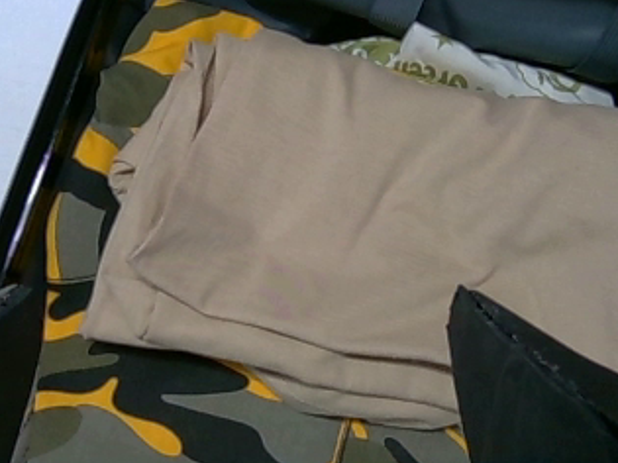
pixel (593,210) depth estimate:
31.1 cm
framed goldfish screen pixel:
no framed goldfish screen in this image
pixel (328,236) range from camera:
32.4 cm
pixel of the tan garment:
(393,212)
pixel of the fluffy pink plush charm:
not in view
